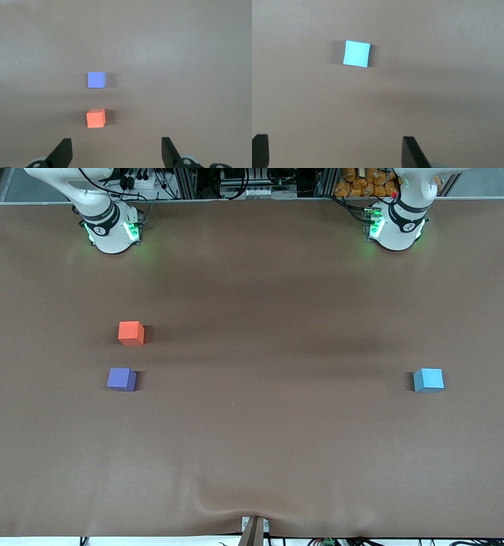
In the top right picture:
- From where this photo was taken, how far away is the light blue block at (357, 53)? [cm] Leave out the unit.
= 56.9
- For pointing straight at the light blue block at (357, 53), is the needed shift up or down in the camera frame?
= up
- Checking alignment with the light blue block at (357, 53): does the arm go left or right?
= right
